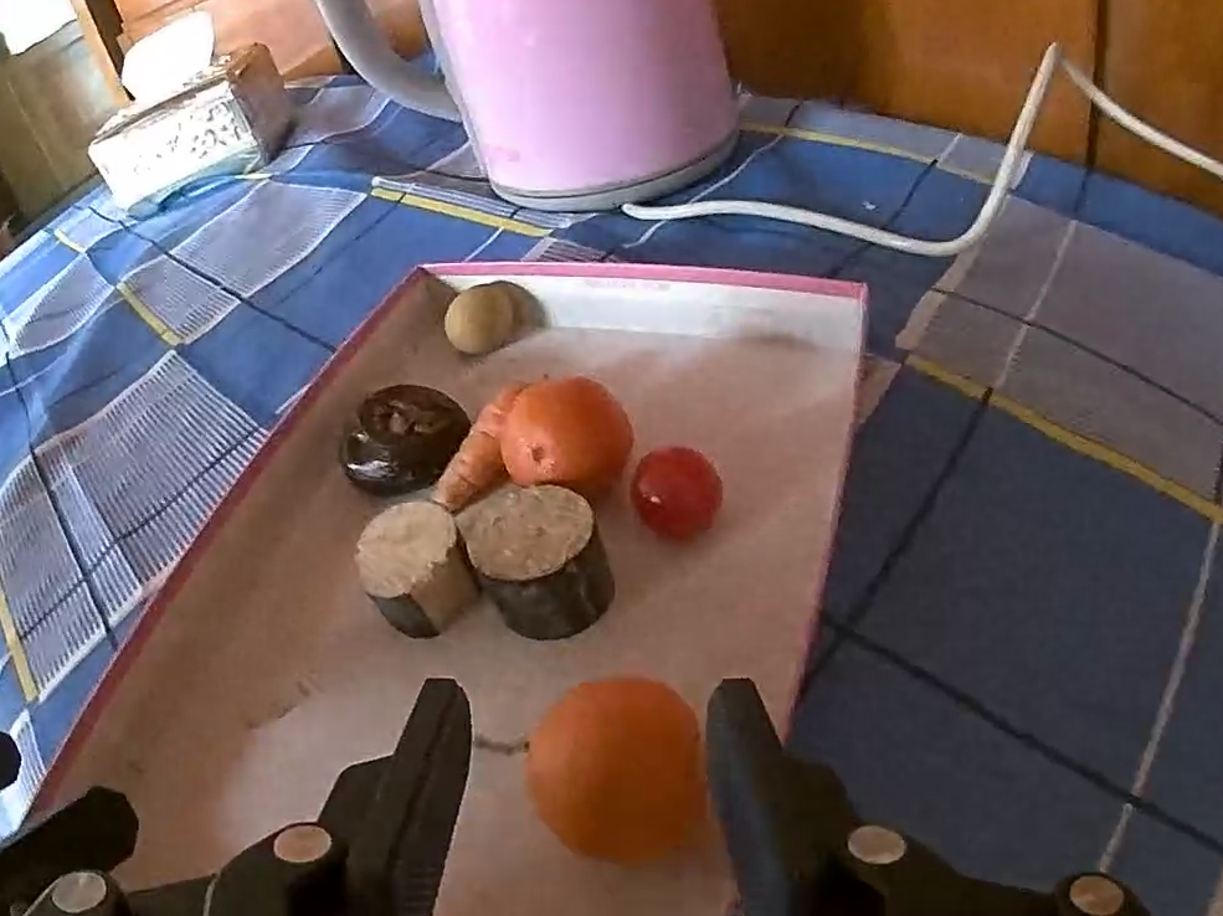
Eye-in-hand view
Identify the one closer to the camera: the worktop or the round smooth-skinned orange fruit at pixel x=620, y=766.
The round smooth-skinned orange fruit.
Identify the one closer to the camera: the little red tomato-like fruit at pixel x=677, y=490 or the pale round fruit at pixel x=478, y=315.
The little red tomato-like fruit.
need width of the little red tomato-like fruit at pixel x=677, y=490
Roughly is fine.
About 26mm.
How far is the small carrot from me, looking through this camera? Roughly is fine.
About 242mm.
